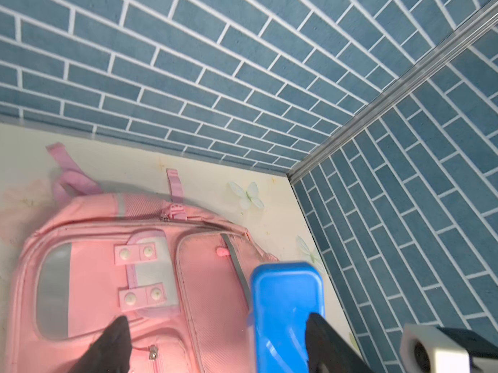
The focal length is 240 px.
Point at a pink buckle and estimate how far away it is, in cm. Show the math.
Position in the image: (146, 296)
Opposite edges: (119, 301), (164, 293)
Size in pixels = sqrt((164 - 119)^2 + (301 - 293)^2) = 46 px
Actual size ≈ 5.7 cm
Distance = focal length * actual size / size in pixels = 240 * 5.7 / 46 = 29.7 cm
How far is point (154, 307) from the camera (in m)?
0.32
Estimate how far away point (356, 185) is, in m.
0.70
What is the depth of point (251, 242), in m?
0.46
